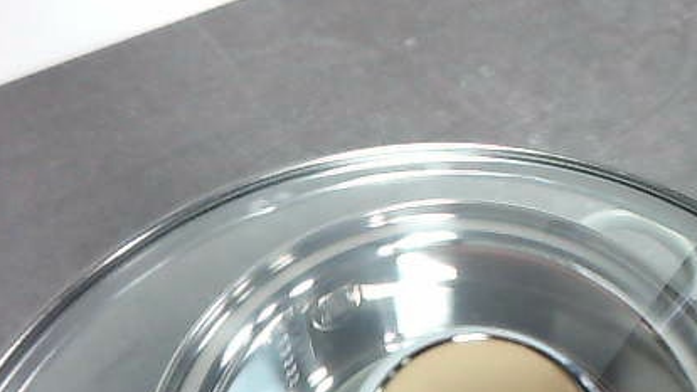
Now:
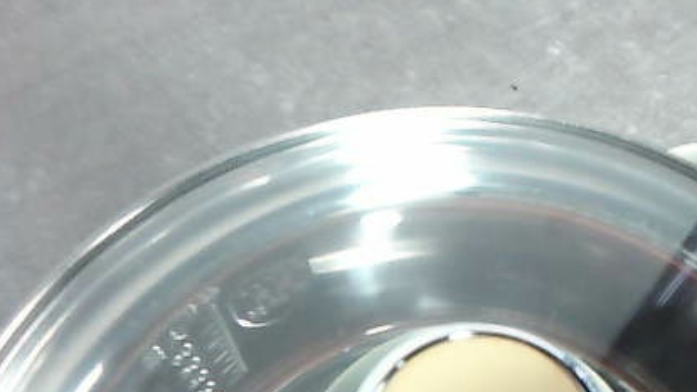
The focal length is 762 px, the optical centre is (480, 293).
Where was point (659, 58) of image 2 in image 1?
[613, 146]
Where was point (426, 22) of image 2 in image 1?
[437, 121]
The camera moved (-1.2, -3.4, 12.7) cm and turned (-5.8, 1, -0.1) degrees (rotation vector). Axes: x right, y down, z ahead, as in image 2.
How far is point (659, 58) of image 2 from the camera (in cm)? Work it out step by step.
Same point in image 1: (613, 146)
Lens distortion: small
Without the rotation = (613, 146) rotated by (5.8, -1, 0.1) degrees = (603, 65)
Shift in x = 603 − 659 = -56 px
Pixels from centre = 603 − 480 = 123 px
Depth = (focal length × move right − pixels from centre × move ahead) / shift = (762 × (-1.2) − 123 × 12.7) / (-56) = (-914.4 − 1562.1) / (-56) = -2476.5 / (-56) = 44.2 cm
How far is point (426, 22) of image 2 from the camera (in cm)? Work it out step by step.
Same point in image 1: (437, 121)
Lens distortion: small
Without the rotation = (437, 121) rotated by (5.8, -1, 0.1) degrees = (423, 37)
Shift in y = 37 − 22 = 15 px
Pixels from centre = 37 − 293 = -256 px
Depth = (focal length × move down − pixels from centre × move ahead) / shift = (762 × (-3.4) − (-256) × 12.7) / 15 = (-2590.8 − (-3251.2)) / 15 = 660.4 / 15 = 44.0 cm
